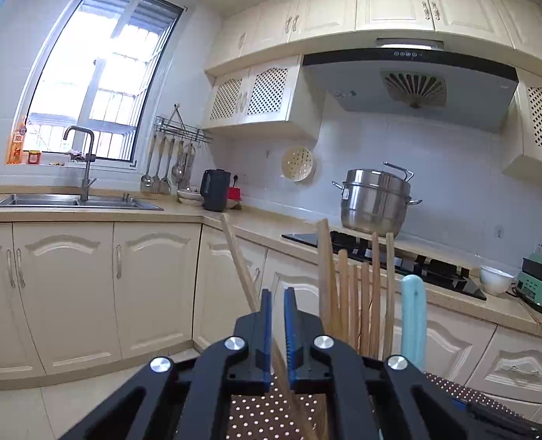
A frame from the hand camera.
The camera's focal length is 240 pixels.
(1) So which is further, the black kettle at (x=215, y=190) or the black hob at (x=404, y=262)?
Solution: The black kettle
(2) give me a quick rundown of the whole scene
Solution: It's a bright kitchen with cream cabinets, a sink under a barred window and a range hood over the cooking area. A large steel pot sits on the hob, with ladles and other utensils hanging on the wall. In front, dark gripper jaws are near a bunch of upright wooden sticks or utensil handles and a light blue one.
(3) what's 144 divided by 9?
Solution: 144 divided by 9 is 16.
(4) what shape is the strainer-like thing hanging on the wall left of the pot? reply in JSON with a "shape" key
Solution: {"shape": "round"}
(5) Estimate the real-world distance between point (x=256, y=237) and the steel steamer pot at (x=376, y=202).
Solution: 18.5 inches
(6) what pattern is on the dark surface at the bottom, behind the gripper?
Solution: It has small white polka dots on a dark brown background.
